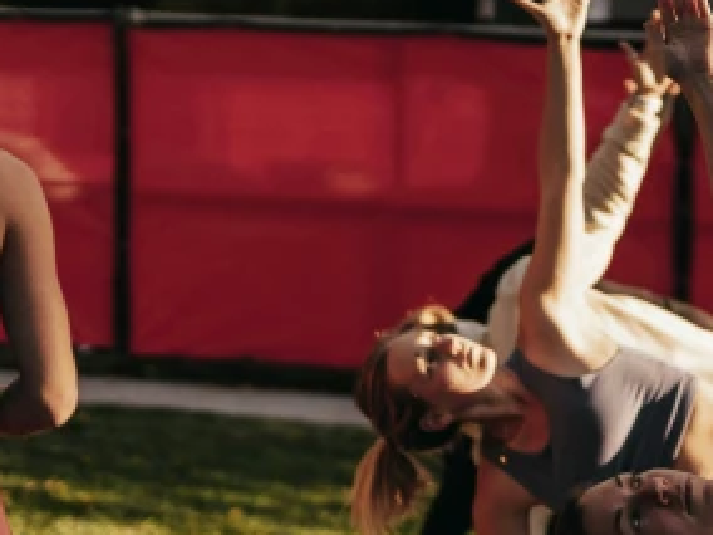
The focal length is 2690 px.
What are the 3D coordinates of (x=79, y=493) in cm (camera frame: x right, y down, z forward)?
(-117, 95, 1136)

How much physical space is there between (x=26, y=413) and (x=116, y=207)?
1094cm

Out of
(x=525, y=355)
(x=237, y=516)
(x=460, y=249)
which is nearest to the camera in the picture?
(x=525, y=355)

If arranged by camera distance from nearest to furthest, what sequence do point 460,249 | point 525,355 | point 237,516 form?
point 525,355
point 237,516
point 460,249

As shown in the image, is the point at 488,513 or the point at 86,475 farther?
the point at 86,475

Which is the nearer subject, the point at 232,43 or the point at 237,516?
the point at 237,516

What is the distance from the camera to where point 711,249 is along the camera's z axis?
1388cm

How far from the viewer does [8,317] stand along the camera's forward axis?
3589mm

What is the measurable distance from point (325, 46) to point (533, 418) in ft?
29.6

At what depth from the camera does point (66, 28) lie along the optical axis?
48.1ft

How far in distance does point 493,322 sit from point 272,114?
7.85m

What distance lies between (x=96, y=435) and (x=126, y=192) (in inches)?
83.8

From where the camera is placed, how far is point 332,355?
46.7 ft

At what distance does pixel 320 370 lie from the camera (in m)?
14.9

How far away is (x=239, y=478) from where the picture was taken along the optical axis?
1184 centimetres

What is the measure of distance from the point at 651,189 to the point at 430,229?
1.19 m

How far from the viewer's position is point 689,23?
3.89 m

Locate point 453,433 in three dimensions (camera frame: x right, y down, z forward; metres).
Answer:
(0.20, 0.34, 5.59)

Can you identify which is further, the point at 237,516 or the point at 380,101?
the point at 380,101

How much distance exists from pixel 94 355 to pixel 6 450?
2.56 meters

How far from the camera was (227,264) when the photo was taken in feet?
47.2

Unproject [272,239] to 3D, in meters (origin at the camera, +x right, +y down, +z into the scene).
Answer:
(-0.44, -0.14, 14.30)

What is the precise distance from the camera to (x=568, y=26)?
5.08 meters
